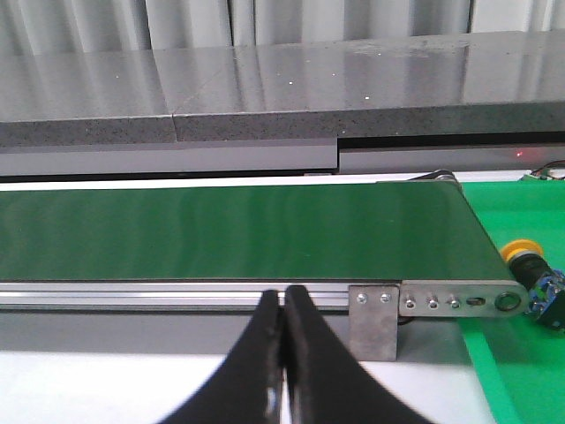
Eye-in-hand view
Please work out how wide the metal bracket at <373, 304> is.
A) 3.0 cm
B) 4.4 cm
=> A) 3.0 cm
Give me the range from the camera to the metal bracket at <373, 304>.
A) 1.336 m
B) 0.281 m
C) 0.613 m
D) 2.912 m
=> B) 0.281 m
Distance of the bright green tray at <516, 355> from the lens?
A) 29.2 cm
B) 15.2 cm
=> A) 29.2 cm
